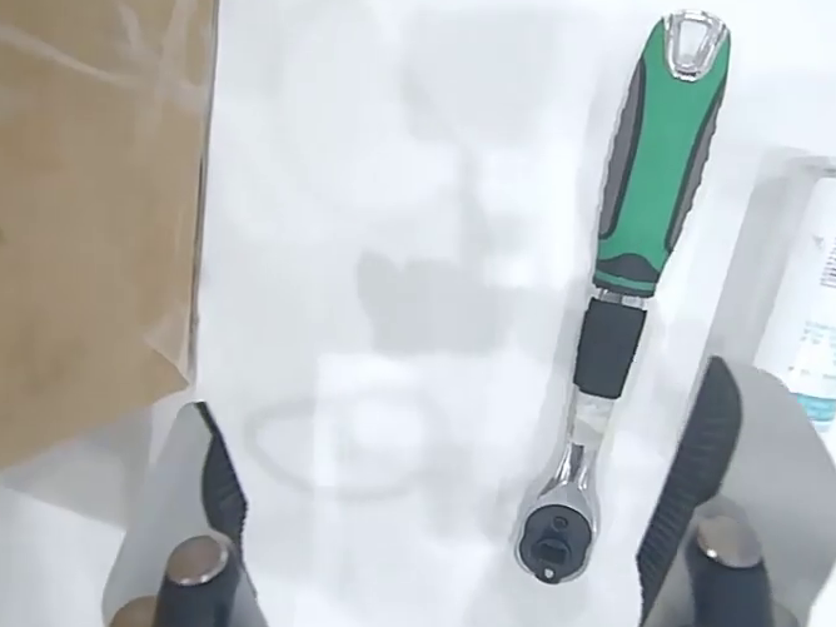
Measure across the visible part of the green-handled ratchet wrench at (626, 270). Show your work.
Real size: about 20.6 cm
Endpoints: (542, 580), (697, 11)
Size in the image = sqrt((697 - 542)^2 + (580 - 11)^2) = 590 px
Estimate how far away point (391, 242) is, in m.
0.237
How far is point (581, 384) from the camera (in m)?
0.226
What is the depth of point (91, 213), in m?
0.196
